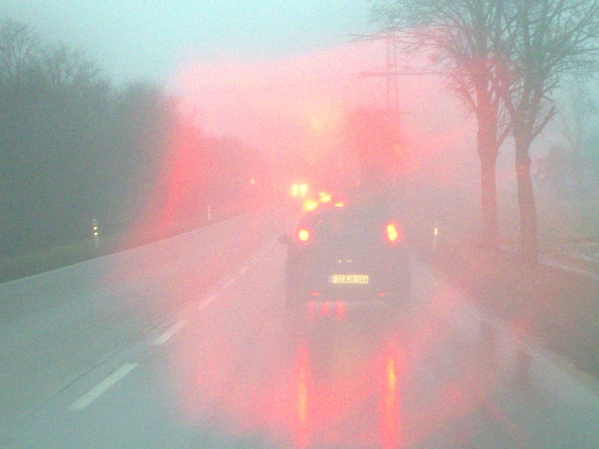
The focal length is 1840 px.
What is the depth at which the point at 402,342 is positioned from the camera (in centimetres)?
2295

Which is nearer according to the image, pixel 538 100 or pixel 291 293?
pixel 291 293

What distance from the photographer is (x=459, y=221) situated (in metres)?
51.1

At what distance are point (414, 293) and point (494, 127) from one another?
118 ft

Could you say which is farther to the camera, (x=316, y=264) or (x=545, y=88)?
(x=545, y=88)

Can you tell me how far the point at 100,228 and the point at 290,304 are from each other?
94.7 ft

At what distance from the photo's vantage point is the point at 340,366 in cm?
2301

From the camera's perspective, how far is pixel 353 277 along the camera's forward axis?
23.0 m

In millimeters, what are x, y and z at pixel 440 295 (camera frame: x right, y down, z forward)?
(1749, 875, 22830)

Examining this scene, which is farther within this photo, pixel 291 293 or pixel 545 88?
pixel 545 88

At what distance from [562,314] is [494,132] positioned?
35.5 meters

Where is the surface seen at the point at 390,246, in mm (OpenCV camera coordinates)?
(1138, 268, 23005)

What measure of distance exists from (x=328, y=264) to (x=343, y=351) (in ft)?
3.59

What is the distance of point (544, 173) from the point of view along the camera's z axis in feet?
143

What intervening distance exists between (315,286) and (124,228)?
28.7 meters

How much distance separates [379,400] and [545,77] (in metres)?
22.3

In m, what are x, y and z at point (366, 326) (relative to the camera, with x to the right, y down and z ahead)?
(0.84, 1.27, 23.01)

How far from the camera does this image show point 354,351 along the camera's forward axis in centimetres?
2298

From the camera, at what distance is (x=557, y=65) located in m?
43.8

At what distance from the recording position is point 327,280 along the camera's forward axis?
2306cm

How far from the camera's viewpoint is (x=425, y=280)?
2290 centimetres
